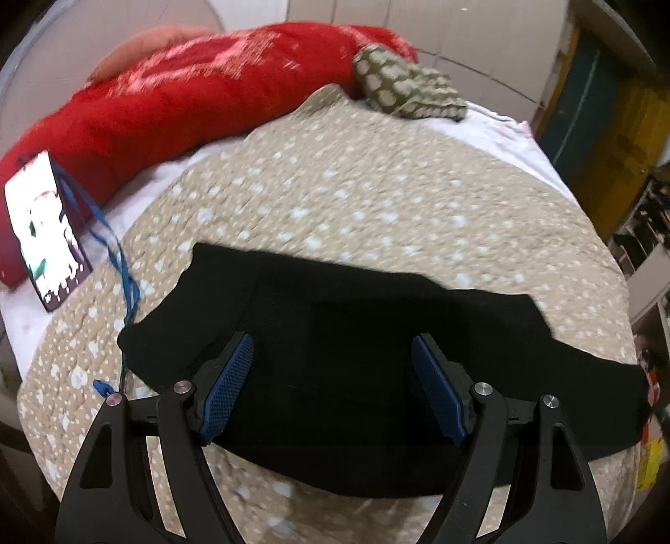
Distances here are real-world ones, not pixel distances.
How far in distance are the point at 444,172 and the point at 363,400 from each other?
36.3 cm

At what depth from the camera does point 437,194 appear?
1.032ft

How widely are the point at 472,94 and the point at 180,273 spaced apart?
7.241 ft

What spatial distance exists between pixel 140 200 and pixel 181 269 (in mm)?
157

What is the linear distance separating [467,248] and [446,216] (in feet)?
0.17

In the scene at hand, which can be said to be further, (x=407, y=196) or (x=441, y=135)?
(x=441, y=135)

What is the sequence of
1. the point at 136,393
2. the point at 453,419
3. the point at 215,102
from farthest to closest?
1. the point at 215,102
2. the point at 136,393
3. the point at 453,419

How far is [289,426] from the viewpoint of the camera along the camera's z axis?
0.11 meters

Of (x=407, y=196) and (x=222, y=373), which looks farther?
(x=407, y=196)

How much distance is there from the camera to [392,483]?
99 millimetres

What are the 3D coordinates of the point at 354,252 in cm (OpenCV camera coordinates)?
(2.0, -2.0, 22.7)

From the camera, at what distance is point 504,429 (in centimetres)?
5.0

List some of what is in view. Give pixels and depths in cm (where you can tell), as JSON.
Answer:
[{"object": "green patterned pillow", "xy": [402, 83], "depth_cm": 46.5}, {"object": "blue cord", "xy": [121, 268]}, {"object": "lit phone", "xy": [46, 230]}, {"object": "beige spotted quilt", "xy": [335, 201], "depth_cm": 27.6}, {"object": "red blanket", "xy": [167, 96], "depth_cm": 22.9}]

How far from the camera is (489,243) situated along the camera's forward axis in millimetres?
270

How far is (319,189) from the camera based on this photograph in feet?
0.94

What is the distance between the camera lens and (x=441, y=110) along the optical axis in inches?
23.20

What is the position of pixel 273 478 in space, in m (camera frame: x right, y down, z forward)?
(-0.034, 0.119, 0.114)

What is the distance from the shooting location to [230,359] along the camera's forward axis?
0.09 meters
